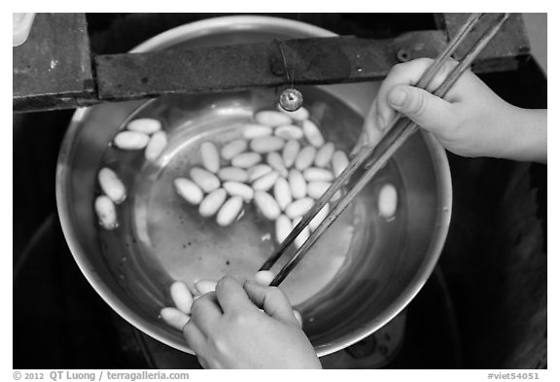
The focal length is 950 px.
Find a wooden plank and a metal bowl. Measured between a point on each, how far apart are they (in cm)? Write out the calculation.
Wooden plank: at (258, 66), depth ≈ 101.0 cm
Metal bowl: at (205, 250), depth ≈ 109.3 cm
Difference in the image plane ≈ 21.0 cm
Depth difference = 109.3 - 101.0 = 8.3 cm
Distance = sqrt(difference in the image plane^2 + depth difference^2) = sqrt(21.0^2 + 8.3^2) = 22.6 cm
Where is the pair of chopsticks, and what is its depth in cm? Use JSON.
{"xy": [384, 146], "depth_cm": 99.4}
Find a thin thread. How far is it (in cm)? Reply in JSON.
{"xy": [285, 63], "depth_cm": 101.1}
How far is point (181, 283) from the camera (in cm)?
105.4
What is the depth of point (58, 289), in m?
1.21
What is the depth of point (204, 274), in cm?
108.1
